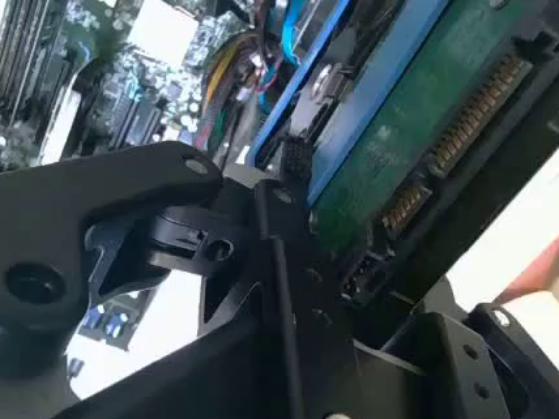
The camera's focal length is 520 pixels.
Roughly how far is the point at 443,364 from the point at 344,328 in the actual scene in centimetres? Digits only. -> 2.0
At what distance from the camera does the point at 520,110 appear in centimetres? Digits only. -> 8.3
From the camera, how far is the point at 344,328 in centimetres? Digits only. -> 8.1
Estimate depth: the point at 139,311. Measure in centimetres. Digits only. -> 45.5
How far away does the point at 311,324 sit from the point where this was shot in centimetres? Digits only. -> 7.8
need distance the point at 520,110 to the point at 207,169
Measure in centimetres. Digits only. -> 6.0
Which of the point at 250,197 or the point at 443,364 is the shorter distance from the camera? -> point at 443,364
